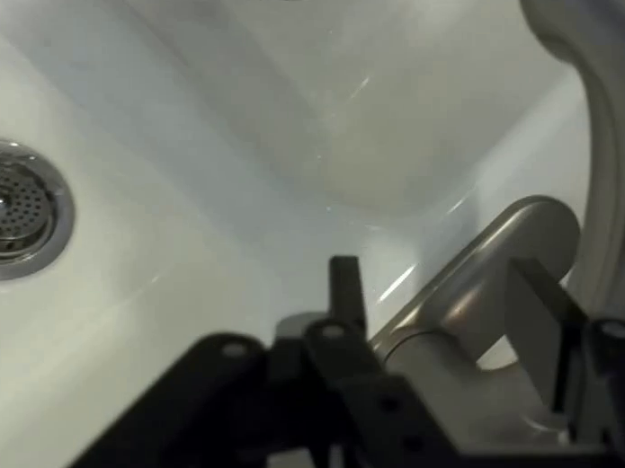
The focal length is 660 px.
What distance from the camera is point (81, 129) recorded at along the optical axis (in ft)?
1.638

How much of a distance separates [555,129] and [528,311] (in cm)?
24.7

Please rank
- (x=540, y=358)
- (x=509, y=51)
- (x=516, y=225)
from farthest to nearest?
(x=509, y=51) → (x=516, y=225) → (x=540, y=358)

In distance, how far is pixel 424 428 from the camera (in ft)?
0.300

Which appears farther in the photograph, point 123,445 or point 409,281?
point 409,281

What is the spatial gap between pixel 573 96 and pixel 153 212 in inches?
12.71

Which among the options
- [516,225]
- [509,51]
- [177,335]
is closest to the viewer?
[516,225]

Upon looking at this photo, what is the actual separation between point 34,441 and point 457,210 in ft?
1.218

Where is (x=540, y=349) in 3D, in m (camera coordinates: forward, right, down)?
(0.147, 0.051, 0.026)

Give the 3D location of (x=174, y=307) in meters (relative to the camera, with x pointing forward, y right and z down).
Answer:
(0.531, -0.110, 0.059)

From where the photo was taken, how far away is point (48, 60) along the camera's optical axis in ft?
1.059

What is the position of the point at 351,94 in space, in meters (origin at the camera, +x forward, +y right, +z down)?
(0.542, 0.032, -0.115)

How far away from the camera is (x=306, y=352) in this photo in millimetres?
122

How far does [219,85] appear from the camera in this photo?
0.515 m

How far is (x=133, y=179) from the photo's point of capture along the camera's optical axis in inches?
20.43

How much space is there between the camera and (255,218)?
375 millimetres

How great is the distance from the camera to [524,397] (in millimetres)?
238

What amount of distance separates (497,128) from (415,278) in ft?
0.325

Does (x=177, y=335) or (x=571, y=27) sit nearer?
(x=571, y=27)

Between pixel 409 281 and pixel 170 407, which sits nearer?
pixel 170 407

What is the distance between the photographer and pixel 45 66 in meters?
0.325

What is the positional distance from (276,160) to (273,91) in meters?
0.163

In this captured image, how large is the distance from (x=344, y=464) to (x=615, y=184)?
106 mm
